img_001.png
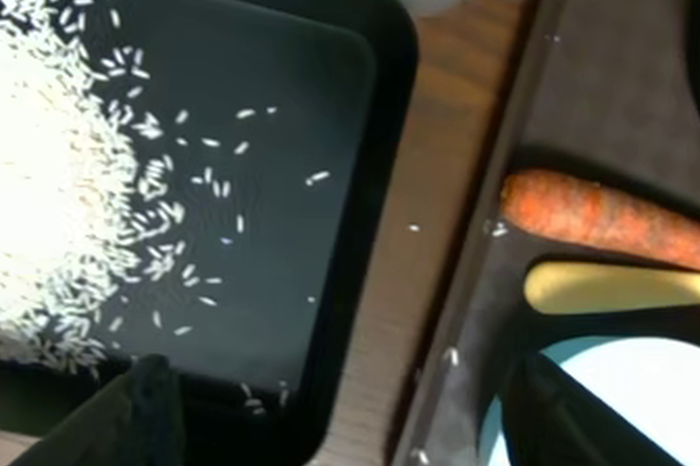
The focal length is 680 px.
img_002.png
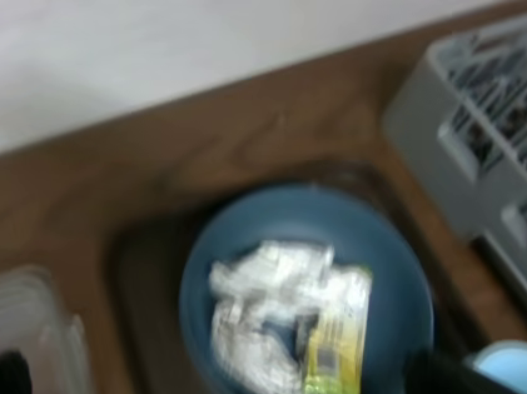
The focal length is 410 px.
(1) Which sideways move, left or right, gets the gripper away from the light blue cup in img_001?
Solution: Left.
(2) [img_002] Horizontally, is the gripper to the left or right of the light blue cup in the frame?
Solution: Left.
